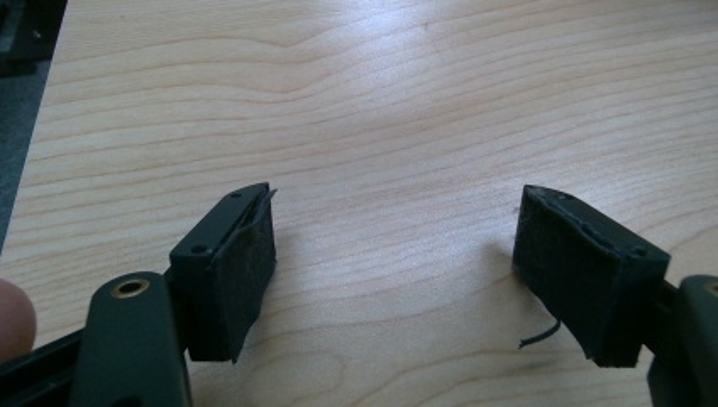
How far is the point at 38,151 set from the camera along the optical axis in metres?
0.123

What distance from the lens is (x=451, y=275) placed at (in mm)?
103

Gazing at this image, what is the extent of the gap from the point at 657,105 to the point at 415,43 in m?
0.093

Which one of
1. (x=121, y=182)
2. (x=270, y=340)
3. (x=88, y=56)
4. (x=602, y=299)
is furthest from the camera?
(x=88, y=56)

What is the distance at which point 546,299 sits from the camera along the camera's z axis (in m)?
0.079

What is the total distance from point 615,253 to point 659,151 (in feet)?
0.294

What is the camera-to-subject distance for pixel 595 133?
12.7cm

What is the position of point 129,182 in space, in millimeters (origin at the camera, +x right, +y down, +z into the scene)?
(-73, -7, 117)

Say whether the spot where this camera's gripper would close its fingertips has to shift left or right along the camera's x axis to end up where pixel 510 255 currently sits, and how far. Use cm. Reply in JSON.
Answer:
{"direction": "right", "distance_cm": 3.4}

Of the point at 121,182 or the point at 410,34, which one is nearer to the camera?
the point at 121,182

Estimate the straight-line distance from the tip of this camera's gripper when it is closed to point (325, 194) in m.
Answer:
0.023

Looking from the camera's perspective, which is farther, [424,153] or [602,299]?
[424,153]

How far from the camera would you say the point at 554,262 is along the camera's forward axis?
7.6cm

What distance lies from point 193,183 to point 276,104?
1.61 inches

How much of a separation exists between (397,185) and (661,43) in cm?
13.1

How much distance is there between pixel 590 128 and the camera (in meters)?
0.128

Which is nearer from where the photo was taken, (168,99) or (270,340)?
(270,340)

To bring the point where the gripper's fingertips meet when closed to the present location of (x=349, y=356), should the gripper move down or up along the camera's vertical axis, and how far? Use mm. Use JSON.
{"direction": "down", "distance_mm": 33}

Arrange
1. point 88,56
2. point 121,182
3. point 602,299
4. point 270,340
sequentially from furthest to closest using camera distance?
point 88,56 > point 121,182 > point 270,340 > point 602,299

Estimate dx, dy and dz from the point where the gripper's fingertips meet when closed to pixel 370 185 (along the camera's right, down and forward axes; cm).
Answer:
(-0.7, -1.2, 0.5)

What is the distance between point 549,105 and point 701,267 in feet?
0.221

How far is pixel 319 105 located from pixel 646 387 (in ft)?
0.408

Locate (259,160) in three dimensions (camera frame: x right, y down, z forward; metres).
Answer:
(-0.032, -0.014, 0.121)

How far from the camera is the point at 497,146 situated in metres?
0.125

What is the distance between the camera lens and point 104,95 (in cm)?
13.5

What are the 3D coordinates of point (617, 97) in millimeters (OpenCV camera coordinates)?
(97, -39, 135)

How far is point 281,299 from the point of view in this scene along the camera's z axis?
0.328 ft
